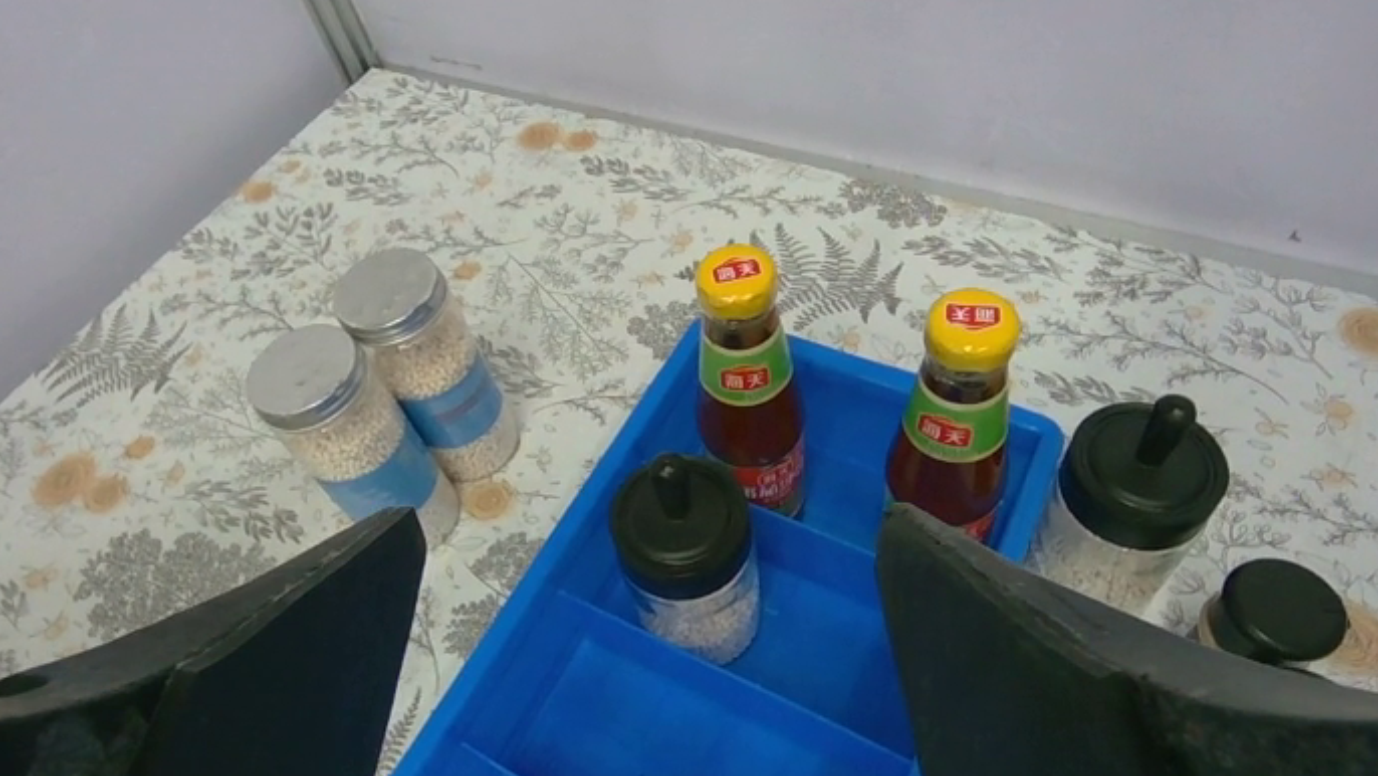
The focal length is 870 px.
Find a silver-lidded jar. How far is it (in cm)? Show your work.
Pixel: (318, 395)
Edge pixels: (315, 477), (397, 406)
Span in pixels = √((397 - 315)² + (477 - 406)²) = 108 px
Actual span ≈ 5.4 cm
Depth = focal length × actual span / span in pixels = 870 × 5.4 / 108 = 43.5 cm
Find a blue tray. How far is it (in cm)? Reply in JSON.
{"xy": [613, 764], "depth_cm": 43.1}
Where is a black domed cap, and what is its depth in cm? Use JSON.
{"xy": [1276, 614], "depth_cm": 32.6}
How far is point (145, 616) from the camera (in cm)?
53.0
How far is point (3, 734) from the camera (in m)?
0.056
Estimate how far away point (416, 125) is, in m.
0.793
